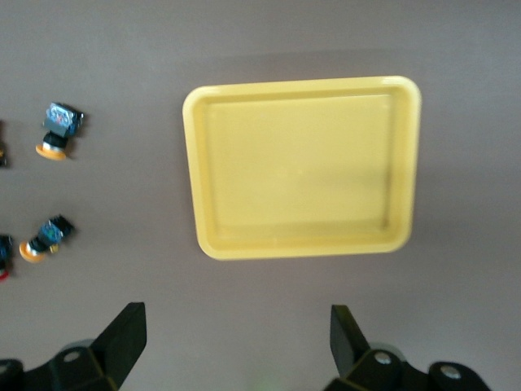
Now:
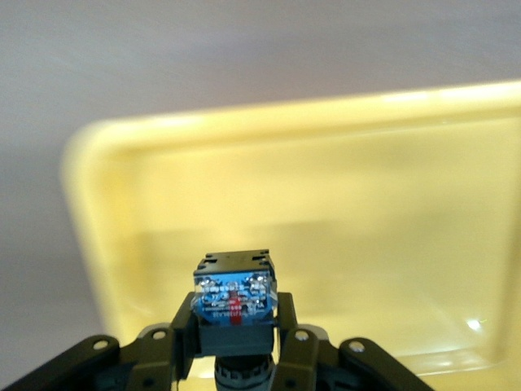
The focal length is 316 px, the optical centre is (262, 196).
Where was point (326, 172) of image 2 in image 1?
[295, 116]
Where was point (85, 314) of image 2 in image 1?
[174, 184]
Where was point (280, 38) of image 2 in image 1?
[275, 54]
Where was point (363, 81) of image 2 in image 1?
[312, 74]
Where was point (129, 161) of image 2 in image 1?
[205, 106]
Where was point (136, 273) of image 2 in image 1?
[203, 160]
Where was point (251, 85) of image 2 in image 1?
[261, 74]
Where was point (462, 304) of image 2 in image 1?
[365, 191]
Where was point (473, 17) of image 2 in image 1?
[361, 48]
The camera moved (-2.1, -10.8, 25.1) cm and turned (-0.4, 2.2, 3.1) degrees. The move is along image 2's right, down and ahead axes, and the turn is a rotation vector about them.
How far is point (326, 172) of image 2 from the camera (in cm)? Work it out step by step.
Same point in image 1: (295, 116)
Lens distortion: small
Corrected for the turn = (295, 116) rotated by (0.4, -2.2, -3.1) degrees = (278, 113)
Shift in y = 113 - 172 = -59 px
Pixels from centre = 113 - 196 = -83 px
Depth = (focal length * move down - pixels from centre * move ahead) / shift = (316 * (-10.8) - (-83) * 25.1) / (-59) = (-3412.8 - (-2083.3)) / (-59) = -1329.5 / (-59) = 22.5 cm
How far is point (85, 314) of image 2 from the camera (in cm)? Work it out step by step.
Same point in image 1: (174, 184)
Lens distortion: small
Corrected for the turn = (174, 184) rotated by (0.4, -2.2, -3.1) degrees = (160, 187)
Shift in y = 187 - 314 = -127 px
Pixels from centre = 187 - 196 = -9 px
Depth = (focal length * move down - pixels from centre * move ahead) / shift = (316 * (-10.8) - (-9) * 25.1) / (-127) = (-3412.8 - (-225.9)) / (-127) = -3186.9 / (-127) = 25.1 cm
